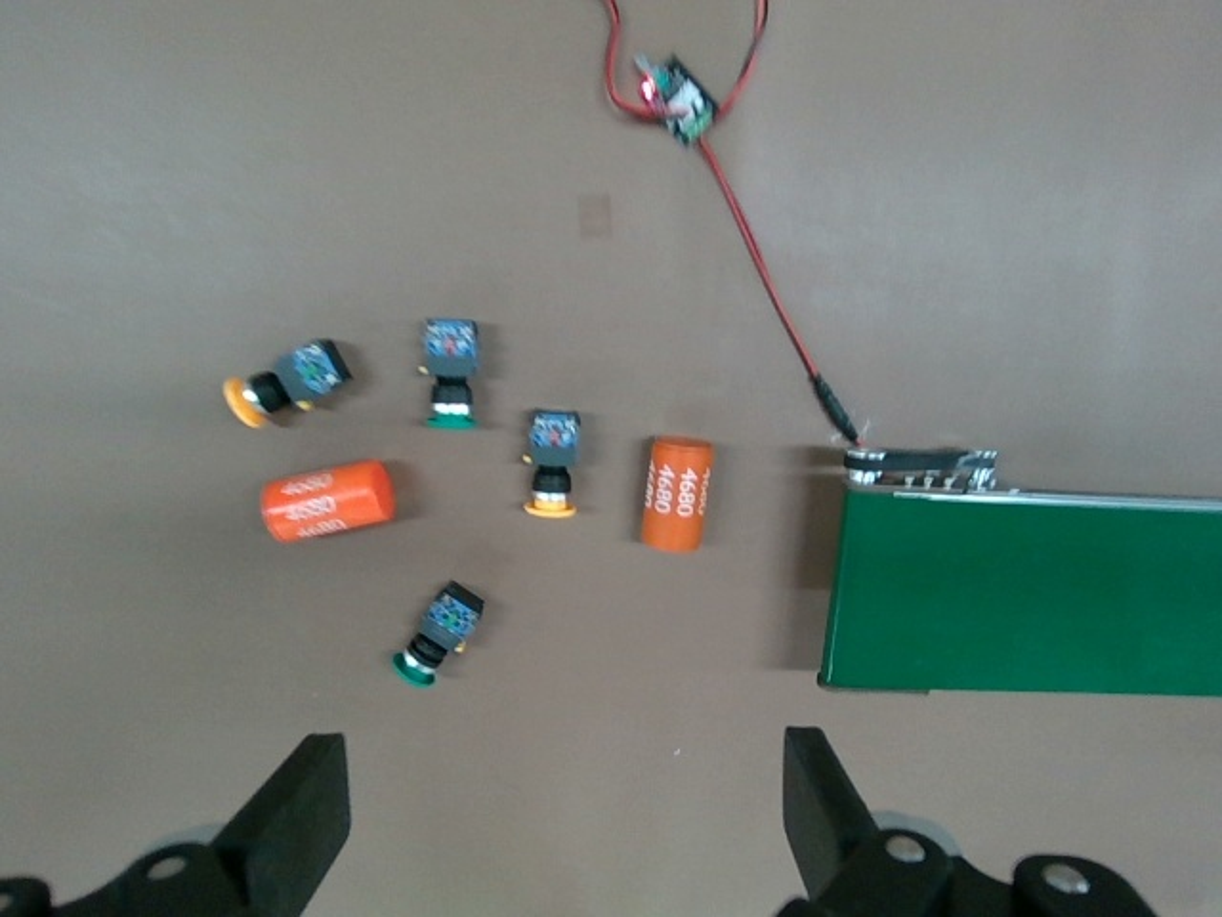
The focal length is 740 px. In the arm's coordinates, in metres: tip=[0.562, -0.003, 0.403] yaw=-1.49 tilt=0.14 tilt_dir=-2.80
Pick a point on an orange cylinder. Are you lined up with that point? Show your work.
Orange cylinder: at (329, 501)
Spot straight below the gripper: (583, 427)
Offset right in the image: about -0.181 m
Offset up in the image: about -0.042 m
Image right, in the arm's axes = (cos(yaw), sin(yaw)) = (cos(-1.49), sin(-1.49)) = (0.081, -0.997)
Image up, in the arm's axes = (-sin(yaw), cos(yaw)) = (0.997, 0.081)
Move = offset right * image right + offset up * image up = -0.181 * (0.081, -0.997) + (-0.042) * (0.997, 0.081) = (-0.057, 0.177) m
Goal = tip + move = (0.562, -0.003) + (-0.057, 0.177) = (0.505, 0.174) m
Length of the move = sqrt((-0.057)^2 + 0.177^2) = 0.186 m
Lined up (within 0.02 m)? 0.186 >= 0.02, so no
